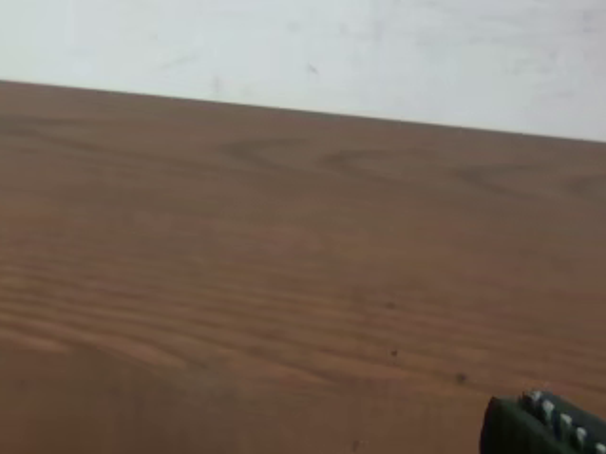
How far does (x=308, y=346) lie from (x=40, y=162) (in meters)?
0.282

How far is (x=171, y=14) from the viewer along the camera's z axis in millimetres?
568

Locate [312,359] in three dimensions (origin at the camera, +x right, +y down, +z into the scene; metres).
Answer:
(0.004, 0.073, 0.343)

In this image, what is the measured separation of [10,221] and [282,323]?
8.25 inches

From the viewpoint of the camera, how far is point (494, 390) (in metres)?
0.340

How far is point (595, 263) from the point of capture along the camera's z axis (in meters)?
0.451

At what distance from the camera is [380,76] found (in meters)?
0.608

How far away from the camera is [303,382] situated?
0.328 meters

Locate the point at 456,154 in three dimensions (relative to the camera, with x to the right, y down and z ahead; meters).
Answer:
(0.135, -0.065, 0.572)

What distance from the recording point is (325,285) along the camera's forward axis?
396 millimetres

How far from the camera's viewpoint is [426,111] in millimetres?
627

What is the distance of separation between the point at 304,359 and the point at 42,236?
0.657 feet

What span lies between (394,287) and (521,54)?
31.6cm

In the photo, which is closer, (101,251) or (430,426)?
(430,426)

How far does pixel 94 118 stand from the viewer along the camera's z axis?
22.07 inches

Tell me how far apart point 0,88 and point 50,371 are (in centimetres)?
40.0

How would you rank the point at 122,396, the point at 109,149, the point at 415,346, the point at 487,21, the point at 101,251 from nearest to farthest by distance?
the point at 122,396
the point at 415,346
the point at 101,251
the point at 109,149
the point at 487,21

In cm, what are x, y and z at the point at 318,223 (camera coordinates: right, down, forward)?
(1.0, -0.3, 45.6)

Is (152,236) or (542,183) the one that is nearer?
(152,236)

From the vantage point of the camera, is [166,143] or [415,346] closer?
[415,346]

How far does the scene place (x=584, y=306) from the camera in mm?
409

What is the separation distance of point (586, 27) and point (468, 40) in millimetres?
103

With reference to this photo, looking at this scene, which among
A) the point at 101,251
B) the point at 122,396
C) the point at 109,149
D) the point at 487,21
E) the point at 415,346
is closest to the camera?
the point at 122,396
